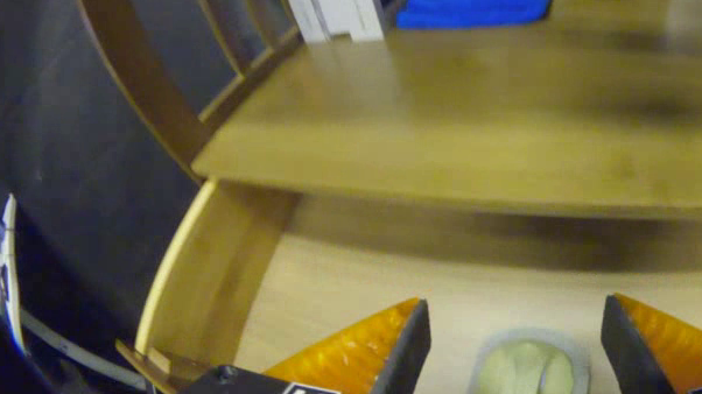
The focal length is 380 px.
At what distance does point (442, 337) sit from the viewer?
23.1 cm

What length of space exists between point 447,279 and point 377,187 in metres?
0.110

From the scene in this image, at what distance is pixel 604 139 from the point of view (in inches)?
5.90

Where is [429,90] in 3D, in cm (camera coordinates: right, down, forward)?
(4.7, -7.7, 22.6)

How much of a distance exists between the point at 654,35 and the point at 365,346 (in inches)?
11.62

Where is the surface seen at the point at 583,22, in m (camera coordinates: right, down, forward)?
(0.170, -0.160, 0.222)

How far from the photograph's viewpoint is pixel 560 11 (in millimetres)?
245

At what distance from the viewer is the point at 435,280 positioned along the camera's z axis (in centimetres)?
25.8

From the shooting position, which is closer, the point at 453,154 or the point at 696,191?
the point at 696,191

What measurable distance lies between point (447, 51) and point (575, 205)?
0.174 metres

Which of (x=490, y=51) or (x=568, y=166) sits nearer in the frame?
(x=568, y=166)

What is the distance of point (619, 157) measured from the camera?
0.139 meters

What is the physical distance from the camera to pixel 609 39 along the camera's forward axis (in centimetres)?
19.8

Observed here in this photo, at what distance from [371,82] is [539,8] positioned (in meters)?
0.156

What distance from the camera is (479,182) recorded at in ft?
0.545

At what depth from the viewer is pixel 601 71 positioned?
0.181m

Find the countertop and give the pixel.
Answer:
[568,117]

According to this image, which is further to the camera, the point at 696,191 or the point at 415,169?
the point at 415,169

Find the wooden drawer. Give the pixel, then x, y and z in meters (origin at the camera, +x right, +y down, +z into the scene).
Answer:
(227, 281), at (-0.107, 0.077, 0.287)
